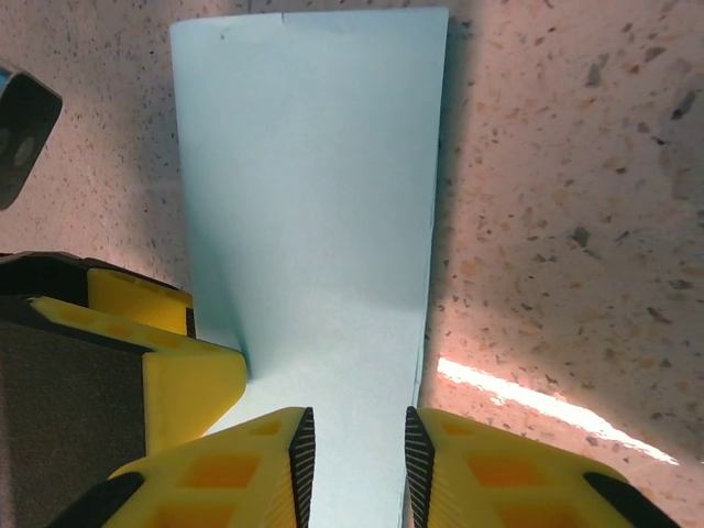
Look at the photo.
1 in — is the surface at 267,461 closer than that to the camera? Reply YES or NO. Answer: NO
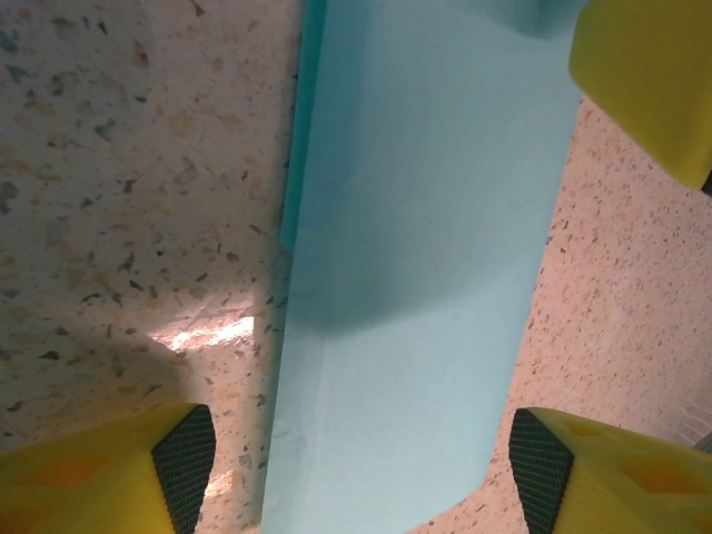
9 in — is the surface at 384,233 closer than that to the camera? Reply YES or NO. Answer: YES
